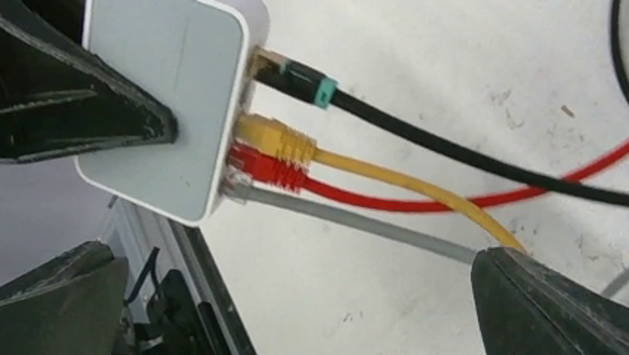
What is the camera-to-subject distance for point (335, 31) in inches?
24.77

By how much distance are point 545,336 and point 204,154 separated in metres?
0.186

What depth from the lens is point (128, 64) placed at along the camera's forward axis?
0.260 metres

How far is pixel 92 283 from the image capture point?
128 millimetres

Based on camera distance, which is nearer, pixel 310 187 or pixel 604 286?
pixel 310 187

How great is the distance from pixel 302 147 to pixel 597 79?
254 millimetres

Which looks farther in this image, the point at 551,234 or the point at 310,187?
the point at 551,234

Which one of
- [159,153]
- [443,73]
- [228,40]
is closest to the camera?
[228,40]

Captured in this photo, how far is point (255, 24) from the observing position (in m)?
0.244

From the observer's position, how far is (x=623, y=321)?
3.77 inches

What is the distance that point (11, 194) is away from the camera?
0.801 m

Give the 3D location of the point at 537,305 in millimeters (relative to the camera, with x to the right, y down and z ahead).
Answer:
(38, 22, 111)

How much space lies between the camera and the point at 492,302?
0.137 m

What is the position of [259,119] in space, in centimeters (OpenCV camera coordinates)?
(-2.3, -2.4, 26.9)

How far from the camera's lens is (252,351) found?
24.17 inches

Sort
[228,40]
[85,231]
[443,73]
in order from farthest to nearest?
[85,231] → [443,73] → [228,40]

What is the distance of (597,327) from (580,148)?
35.9 cm

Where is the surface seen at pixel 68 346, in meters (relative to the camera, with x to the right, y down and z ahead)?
(-0.044, 0.030, 0.115)

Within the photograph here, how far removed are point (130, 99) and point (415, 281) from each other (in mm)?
302

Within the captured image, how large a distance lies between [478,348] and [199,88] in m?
0.291

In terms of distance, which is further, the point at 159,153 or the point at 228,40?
the point at 159,153

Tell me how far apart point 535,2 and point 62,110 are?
13.80 inches

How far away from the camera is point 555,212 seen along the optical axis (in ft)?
1.396
